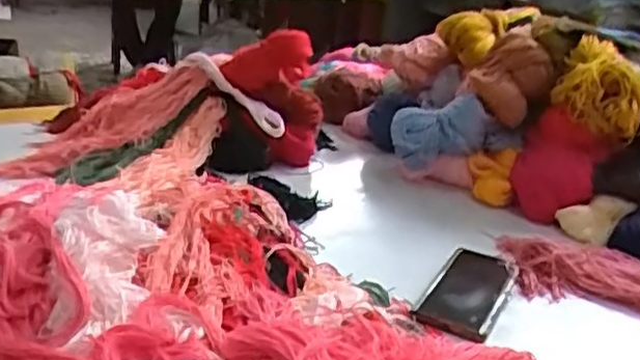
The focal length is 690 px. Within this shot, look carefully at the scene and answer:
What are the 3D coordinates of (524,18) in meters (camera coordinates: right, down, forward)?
(0.348, -0.276, 1.188)

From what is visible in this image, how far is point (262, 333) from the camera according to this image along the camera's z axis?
0.505m

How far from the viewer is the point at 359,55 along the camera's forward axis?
137.2cm

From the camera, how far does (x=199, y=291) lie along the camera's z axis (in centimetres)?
58.3

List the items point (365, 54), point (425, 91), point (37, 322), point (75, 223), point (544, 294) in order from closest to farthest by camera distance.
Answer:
point (37, 322), point (75, 223), point (544, 294), point (425, 91), point (365, 54)

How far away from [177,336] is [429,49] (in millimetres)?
739

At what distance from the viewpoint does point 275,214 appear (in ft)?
2.624

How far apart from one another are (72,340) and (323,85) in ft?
2.623

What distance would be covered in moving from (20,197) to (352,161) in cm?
54.1

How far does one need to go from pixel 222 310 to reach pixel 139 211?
17.1cm

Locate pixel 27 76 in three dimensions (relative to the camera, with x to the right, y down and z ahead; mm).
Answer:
(-843, -299, 1984)

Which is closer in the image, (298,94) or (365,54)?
(298,94)

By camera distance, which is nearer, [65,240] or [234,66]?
[65,240]

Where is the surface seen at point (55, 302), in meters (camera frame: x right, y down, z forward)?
(-0.217, 0.101, 0.562)

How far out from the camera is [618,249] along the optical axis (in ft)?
2.730

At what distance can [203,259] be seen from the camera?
2.056 ft

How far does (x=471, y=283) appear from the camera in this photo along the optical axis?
28.80 inches

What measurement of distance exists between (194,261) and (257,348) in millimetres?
151

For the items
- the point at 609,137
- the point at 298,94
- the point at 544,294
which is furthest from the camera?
the point at 298,94

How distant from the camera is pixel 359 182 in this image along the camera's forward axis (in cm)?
102.4

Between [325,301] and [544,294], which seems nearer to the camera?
[325,301]

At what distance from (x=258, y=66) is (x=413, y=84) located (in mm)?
273

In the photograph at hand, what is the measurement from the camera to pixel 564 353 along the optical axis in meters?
0.638
